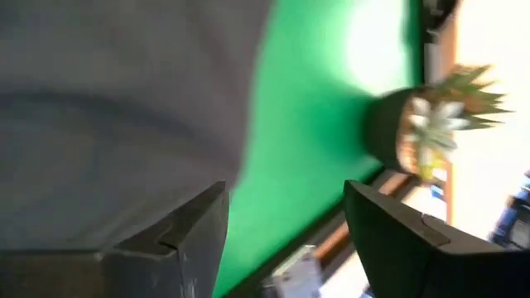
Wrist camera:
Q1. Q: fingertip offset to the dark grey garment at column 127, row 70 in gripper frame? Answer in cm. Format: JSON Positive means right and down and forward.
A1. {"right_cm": -9.6, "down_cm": -4.3, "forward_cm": 7.5}

